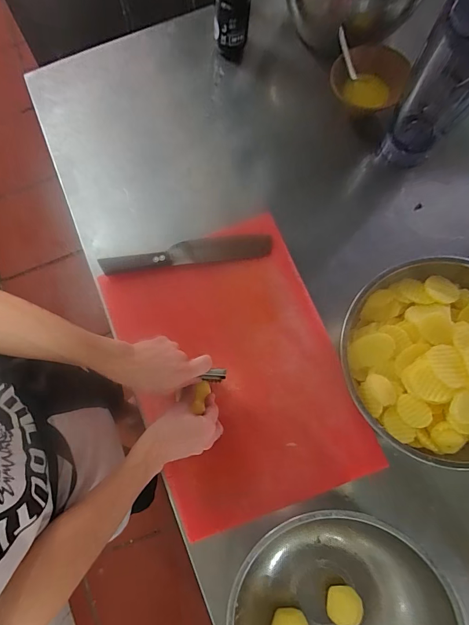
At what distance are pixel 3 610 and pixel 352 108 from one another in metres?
0.998

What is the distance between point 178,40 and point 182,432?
92.4cm

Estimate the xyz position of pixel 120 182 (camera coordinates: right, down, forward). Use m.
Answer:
(-0.248, -0.266, 0.754)

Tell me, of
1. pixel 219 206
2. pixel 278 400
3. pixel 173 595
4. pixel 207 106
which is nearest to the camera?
pixel 278 400

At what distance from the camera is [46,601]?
28.7 centimetres

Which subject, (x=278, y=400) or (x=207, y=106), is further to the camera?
(x=207, y=106)

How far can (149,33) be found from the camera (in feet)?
2.929

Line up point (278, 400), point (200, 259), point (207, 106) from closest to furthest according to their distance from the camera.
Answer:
point (278, 400) → point (200, 259) → point (207, 106)

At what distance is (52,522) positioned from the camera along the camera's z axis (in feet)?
1.118

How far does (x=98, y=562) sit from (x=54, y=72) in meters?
1.671

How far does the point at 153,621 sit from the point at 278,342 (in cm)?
139.8

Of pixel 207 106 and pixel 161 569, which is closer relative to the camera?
pixel 207 106

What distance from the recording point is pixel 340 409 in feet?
1.944

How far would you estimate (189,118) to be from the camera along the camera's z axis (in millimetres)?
826

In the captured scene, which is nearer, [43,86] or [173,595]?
[43,86]

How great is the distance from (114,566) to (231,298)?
53.65 inches

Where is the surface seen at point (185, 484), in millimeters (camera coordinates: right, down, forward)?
(-87, 300, 562)

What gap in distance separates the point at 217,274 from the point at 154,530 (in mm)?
1159

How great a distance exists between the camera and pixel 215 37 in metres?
0.865

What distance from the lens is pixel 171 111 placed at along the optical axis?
0.821 metres

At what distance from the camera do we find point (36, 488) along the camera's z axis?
1.051 feet

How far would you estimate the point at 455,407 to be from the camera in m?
0.512

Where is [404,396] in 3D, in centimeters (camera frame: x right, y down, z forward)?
(24.9, 13.2, 54.0)
